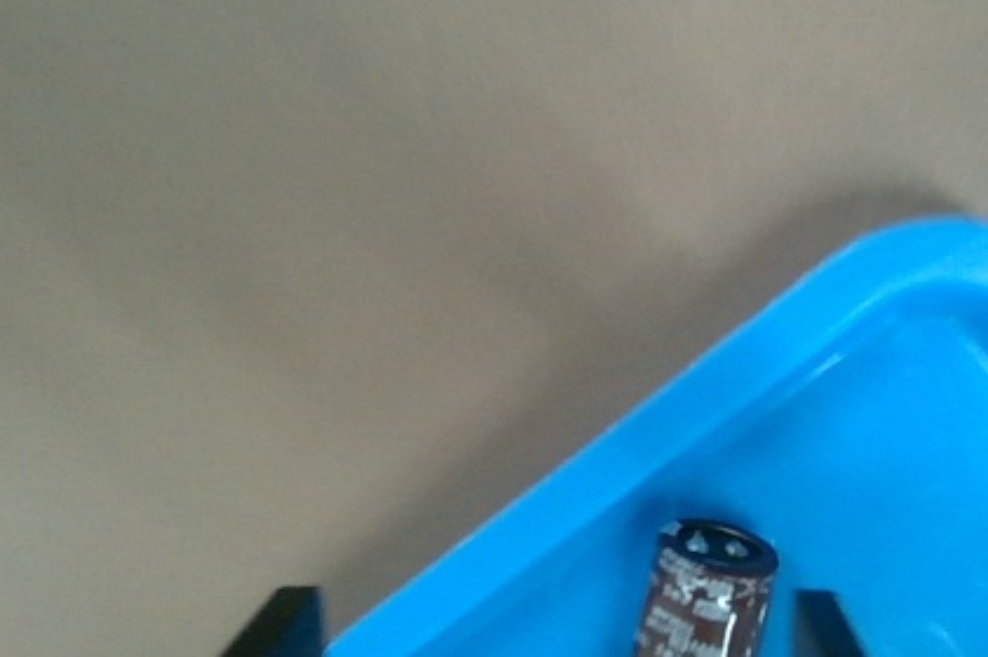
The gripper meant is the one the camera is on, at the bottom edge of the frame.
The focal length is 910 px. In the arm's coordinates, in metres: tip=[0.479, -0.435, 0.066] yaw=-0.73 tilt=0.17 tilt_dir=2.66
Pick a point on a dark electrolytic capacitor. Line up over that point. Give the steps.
Dark electrolytic capacitor: pixel (712, 571)
Going straight down, the gripper lands at: (613, 522)
Gap right in the picture ≈ 0.025 m
Gap up in the picture ≈ -0.002 m
Picture right, in the arm's axes = (cos(yaw), sin(yaw)) = (cos(-0.73), sin(-0.73)) = (0.745, -0.667)
Picture up, in the arm's axes = (-sin(yaw), cos(yaw)) = (0.667, 0.745)
Move = gap right × picture right + gap up × picture up = 0.025 × (0.745, -0.667) + (-0.002) × (0.667, 0.745) = (0.017, -0.018) m
New position = tip + move = (0.479, -0.435) + (0.017, -0.018) = (0.496, -0.453) m
Distance to move = √(0.017² + (-0.018)²) = 0.025 m
Lined up before the move (within 0.02 m)? 0.025 ≥ 0.02, so no
